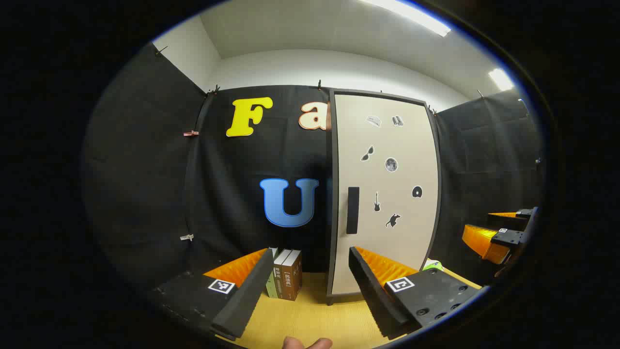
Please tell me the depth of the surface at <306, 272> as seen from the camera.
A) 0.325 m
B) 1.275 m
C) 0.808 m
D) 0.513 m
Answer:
C
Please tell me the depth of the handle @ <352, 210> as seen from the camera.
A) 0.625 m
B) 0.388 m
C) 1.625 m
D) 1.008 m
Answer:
B
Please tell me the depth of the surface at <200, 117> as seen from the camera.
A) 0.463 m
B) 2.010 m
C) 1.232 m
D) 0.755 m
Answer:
D
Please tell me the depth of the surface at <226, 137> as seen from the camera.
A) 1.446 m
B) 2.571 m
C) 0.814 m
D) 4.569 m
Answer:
C
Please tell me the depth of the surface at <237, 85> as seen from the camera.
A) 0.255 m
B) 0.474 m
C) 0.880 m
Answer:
C
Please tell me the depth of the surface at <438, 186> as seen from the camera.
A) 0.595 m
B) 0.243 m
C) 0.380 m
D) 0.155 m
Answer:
C
